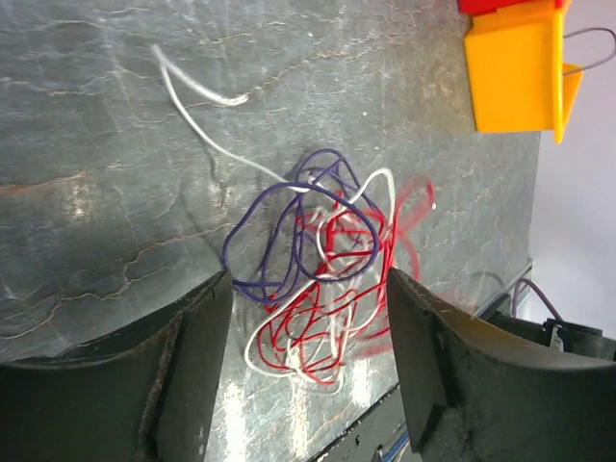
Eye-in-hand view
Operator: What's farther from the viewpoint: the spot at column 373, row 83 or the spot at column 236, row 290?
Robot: The spot at column 373, row 83
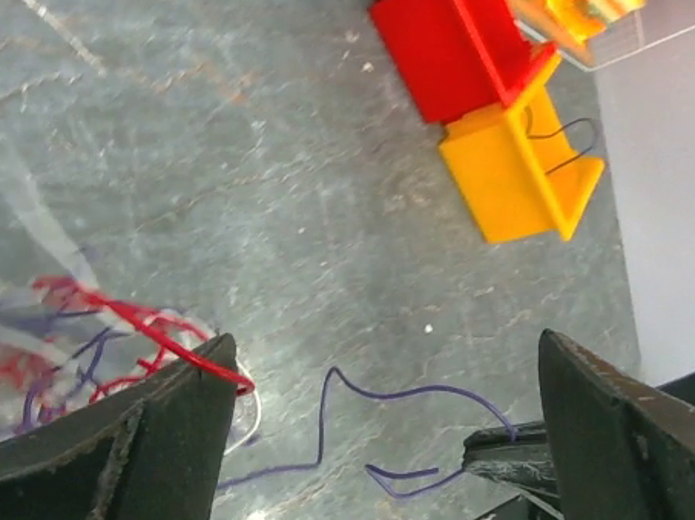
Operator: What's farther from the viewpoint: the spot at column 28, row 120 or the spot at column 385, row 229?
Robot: The spot at column 385, row 229
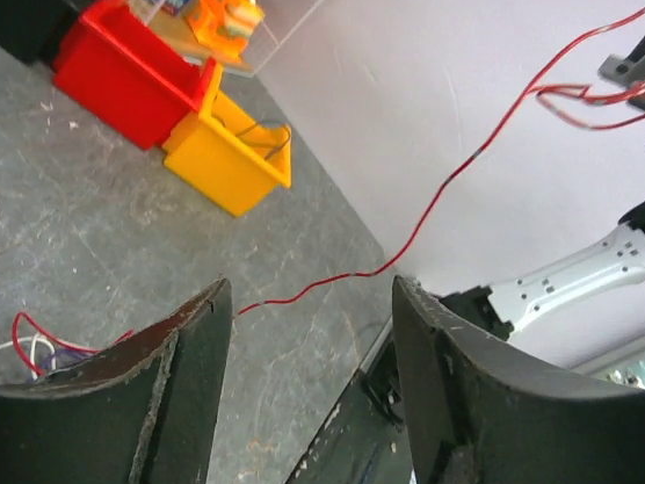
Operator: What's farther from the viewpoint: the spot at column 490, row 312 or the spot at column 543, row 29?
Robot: The spot at column 543, row 29
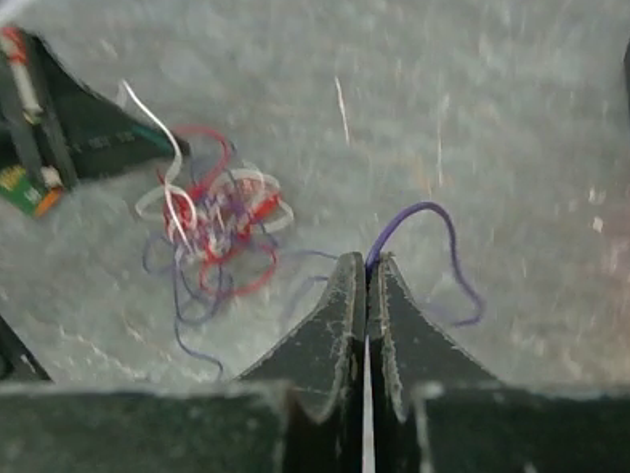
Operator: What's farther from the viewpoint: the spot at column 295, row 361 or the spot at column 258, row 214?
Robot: The spot at column 258, row 214
